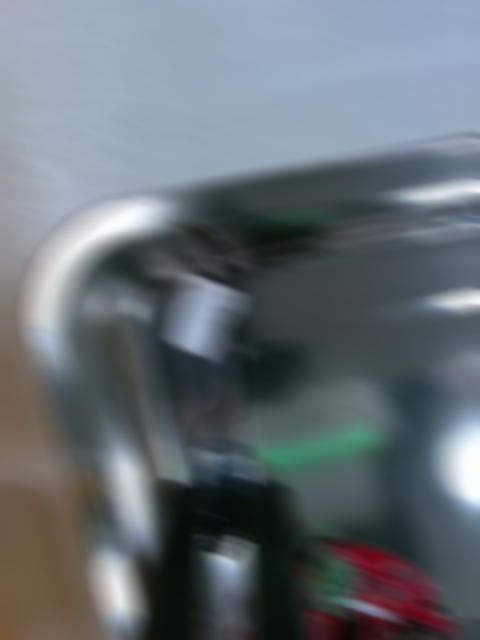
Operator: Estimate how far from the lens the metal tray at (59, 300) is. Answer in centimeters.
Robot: about 11 cm
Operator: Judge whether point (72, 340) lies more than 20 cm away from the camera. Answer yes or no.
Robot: no
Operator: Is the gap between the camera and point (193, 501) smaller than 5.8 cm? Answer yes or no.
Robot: no
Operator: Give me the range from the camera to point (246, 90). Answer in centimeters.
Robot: about 13 cm
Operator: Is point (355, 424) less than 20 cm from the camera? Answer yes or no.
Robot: yes
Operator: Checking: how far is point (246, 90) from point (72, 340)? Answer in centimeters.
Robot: about 10 cm
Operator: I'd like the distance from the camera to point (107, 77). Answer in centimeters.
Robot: about 13 cm
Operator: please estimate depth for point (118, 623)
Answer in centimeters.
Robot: about 13 cm
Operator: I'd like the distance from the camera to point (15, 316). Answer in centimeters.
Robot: about 15 cm
